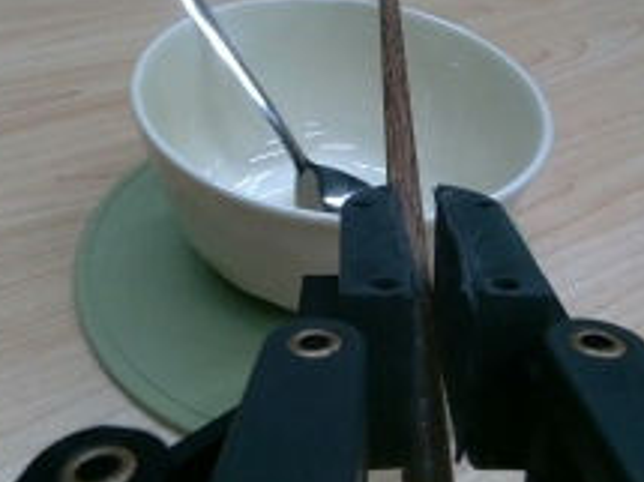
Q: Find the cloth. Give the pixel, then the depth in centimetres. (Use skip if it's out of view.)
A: skip
Q: At which pixel can you see the metal spoon, and how far away, in centimetres? (Use skip if it's out of view.)
A: (211,28), 20.6 cm
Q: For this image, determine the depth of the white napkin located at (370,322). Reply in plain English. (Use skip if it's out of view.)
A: skip
Q: Point to a cream bowl, then give the depth in centimetres. (Use skip if it's out of view.)
A: (345,124), 24.7 cm
Q: Depth of the round green coaster located at (142,309) from the viewer? Reply in plain English. (Use skip if it's out of view.)
A: The depth is 20.5 cm.
